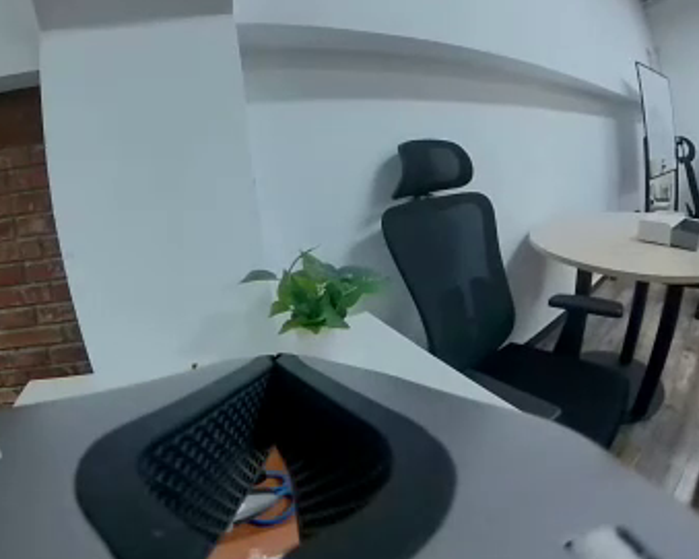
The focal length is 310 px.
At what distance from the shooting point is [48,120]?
0.347 m

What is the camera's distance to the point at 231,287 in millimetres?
625

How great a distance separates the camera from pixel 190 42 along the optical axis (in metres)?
0.434

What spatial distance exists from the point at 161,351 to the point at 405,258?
2.159 ft

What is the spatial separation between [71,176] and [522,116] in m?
1.715

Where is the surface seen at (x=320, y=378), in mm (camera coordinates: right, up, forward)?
(-8, -31, 99)

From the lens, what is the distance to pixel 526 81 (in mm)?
1273

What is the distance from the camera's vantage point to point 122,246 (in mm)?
489

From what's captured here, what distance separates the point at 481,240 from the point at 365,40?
0.747 m

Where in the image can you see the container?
(254, 529)

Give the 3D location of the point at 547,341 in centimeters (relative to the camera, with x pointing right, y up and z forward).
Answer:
(123.2, -41.9, 189.9)

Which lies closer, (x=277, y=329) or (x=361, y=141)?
(x=277, y=329)

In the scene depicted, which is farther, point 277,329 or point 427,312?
point 427,312

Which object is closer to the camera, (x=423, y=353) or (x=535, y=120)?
(x=423, y=353)

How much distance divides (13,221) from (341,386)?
890mm

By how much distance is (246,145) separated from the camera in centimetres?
55.6

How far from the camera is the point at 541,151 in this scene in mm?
1429

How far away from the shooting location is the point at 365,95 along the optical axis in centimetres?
85.3
